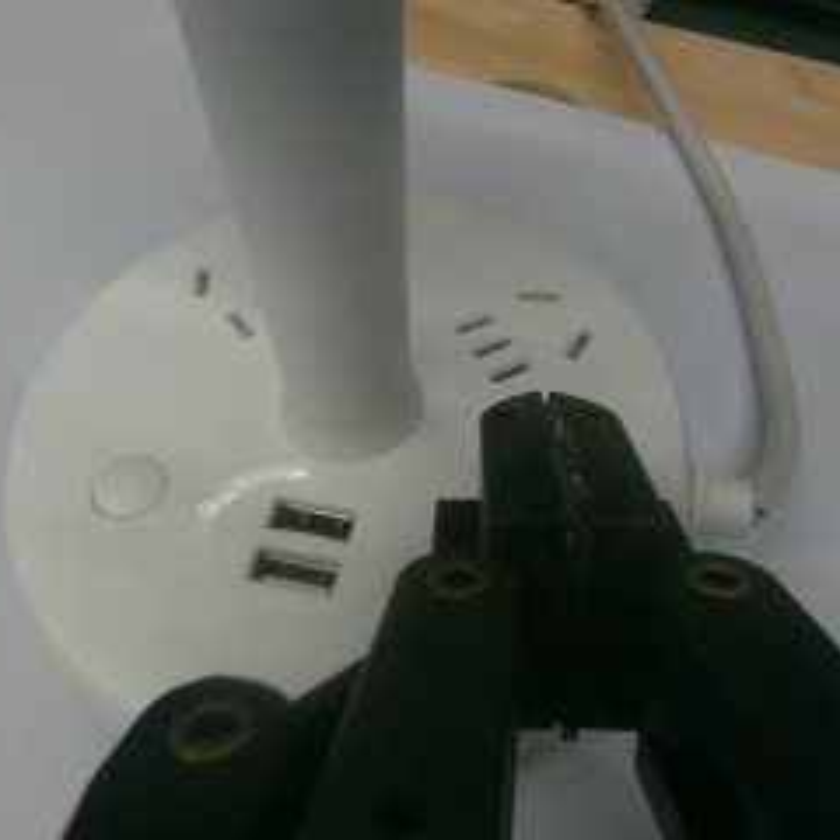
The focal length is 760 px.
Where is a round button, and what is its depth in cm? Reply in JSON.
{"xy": [127, 484], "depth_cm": 12.3}
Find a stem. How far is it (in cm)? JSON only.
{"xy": [306, 211], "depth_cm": 8.8}
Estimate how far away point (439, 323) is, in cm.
14.4
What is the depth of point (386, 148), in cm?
8.6
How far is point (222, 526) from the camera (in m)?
0.12
